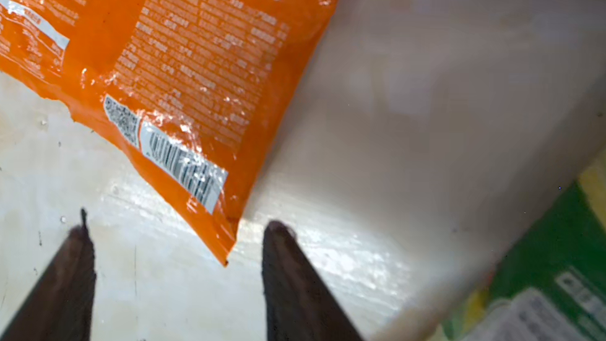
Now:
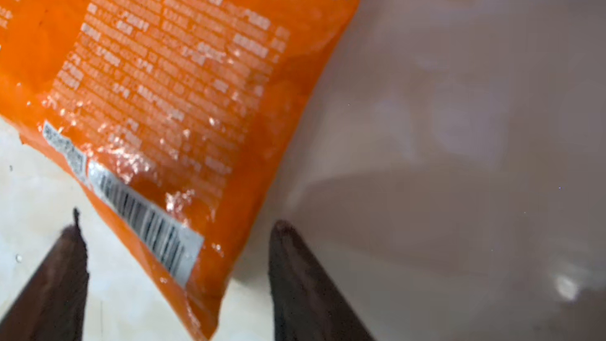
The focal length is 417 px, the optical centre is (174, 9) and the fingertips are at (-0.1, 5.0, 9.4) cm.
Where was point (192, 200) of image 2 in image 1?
[220, 145]
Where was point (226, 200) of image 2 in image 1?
[245, 144]
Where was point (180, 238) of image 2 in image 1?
[210, 174]
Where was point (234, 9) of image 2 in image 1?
[251, 11]
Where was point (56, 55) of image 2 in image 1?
[116, 45]
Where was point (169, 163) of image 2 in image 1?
[203, 119]
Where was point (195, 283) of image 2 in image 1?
[220, 208]
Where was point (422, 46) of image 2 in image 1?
[378, 37]
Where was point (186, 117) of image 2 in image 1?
[216, 86]
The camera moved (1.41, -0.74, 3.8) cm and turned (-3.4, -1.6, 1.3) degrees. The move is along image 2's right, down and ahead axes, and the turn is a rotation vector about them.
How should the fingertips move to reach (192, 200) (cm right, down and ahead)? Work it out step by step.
Match in image 1: (220, 145)
Lens distortion: small
With the camera's turn undone = (220, 145) rotated by (3.4, 1.6, -1.3) degrees = (234, 117)
Disparity in y = 117 - 200 = -83 px
Pixels from centre = 117 - 9 = 108 px
Depth = (focal length * move down - pixels from centre * move ahead) / disparity = (417 * (-0.74) - 108 * 3.8) / (-83) = (-308.58 - 410.4) / (-83) = -718.98 / (-83) = 8.7 cm
Right of the camera: about 0.4 cm
Down from the camera: about 3.7 cm
From the fingertips = (right, down, depth) - fingertips = (0.4, 3.7, 8.7) - (-0.1, 5.0, 9.4) = (0.5, -1.3, -0.7) cm
If I closed now, would that point be between the fingertips? maybe
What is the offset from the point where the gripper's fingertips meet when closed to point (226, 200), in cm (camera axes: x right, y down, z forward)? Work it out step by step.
Match in image 1: (245, 144)
Lens distortion: small
With the camera's turn undone = (245, 144) rotated by (3.4, 1.6, -1.3) degrees = (258, 116)
Disparity in y = 116 - 200 = -84 px
Pixels from centre = 116 - 9 = 107 px
Depth = (focal length * move down - pixels from centre * move ahead) / disparity = (417 * (-0.74) - 107 * 3.8) / (-84) = (-308.58 - 406.6) / (-84) = -715.18 / (-84) = 8.5 cm
Right of the camera: about 1.1 cm
Down from the camera: about 3.7 cm
From the fingertips = (right, down, depth) - fingertips = (1.1, 3.7, 8.5) - (-0.1, 5.0, 9.4) = (1.2, -1.3, -0.9) cm
If I closed now, would that point be between the fingertips? maybe
